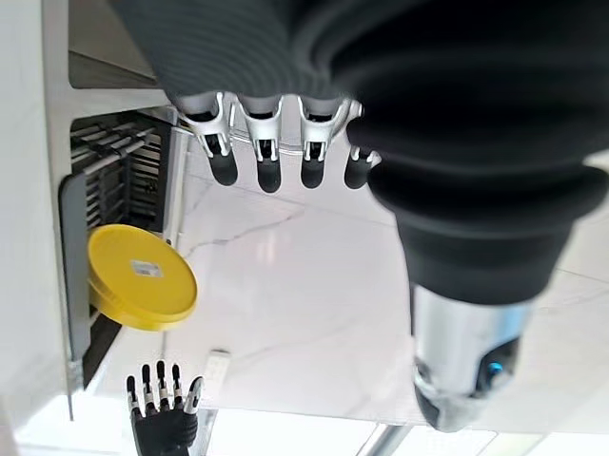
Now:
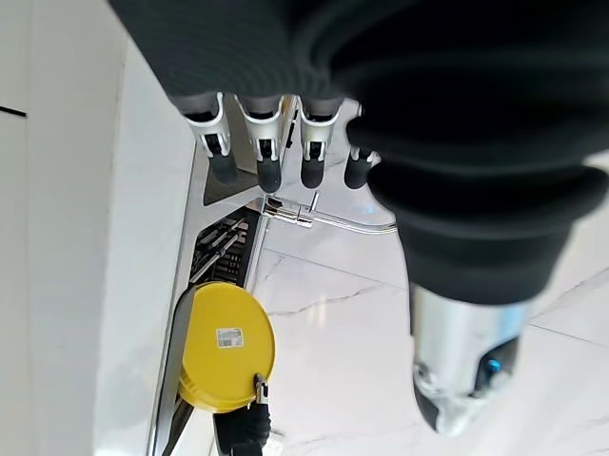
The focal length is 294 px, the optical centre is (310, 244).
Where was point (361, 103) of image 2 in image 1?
on the gripper
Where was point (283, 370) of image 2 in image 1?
[222, 296]
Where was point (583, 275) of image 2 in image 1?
hidden
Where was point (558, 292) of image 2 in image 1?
hidden
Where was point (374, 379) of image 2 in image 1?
[309, 296]
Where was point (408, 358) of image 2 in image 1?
[339, 275]
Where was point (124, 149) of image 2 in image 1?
out of view
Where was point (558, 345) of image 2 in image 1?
hidden
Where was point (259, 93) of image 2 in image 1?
on the gripper
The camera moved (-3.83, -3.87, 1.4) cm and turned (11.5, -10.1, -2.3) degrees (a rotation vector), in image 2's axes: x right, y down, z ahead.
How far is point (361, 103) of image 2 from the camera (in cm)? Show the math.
Match in image 1: it moves with the camera, so can't triangulate
Depth: about 6.0 cm
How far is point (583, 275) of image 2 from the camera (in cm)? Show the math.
Match in image 1: hidden, so can't triangulate
Depth: about 68.9 cm
